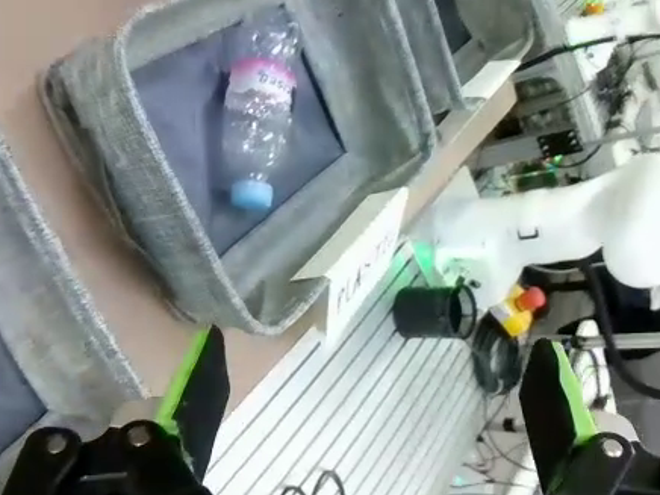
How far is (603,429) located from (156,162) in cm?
26.3

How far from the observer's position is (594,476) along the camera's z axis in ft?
0.307

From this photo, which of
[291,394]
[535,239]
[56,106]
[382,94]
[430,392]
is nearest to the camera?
[56,106]

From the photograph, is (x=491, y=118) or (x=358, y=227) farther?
(x=491, y=118)

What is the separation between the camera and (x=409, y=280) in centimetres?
86.0

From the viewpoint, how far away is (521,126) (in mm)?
2051

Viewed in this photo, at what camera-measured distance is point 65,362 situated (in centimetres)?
31.4

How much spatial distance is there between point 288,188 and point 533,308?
27.17 inches

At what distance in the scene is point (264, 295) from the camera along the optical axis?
1.398 ft

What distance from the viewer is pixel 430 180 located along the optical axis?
2.205ft

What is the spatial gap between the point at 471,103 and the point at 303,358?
370mm

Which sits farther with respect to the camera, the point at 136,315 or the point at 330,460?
the point at 330,460

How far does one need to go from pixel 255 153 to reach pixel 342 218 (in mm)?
97

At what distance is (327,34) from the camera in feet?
1.616

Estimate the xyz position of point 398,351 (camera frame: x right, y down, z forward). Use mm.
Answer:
(106, 162, 836)

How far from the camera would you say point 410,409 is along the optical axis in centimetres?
85.1

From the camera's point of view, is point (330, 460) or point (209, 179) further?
point (330, 460)

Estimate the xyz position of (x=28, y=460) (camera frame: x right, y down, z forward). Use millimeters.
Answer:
(-62, 45, 96)

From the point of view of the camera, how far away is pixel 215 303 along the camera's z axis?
14.17 inches

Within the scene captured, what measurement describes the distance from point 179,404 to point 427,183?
58.4 cm

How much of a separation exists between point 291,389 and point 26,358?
0.401 m

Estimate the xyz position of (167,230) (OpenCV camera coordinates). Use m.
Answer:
(-0.102, -0.010, 0.333)

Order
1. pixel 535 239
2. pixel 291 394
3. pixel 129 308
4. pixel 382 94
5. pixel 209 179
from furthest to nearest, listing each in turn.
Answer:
pixel 535 239 → pixel 291 394 → pixel 382 94 → pixel 209 179 → pixel 129 308
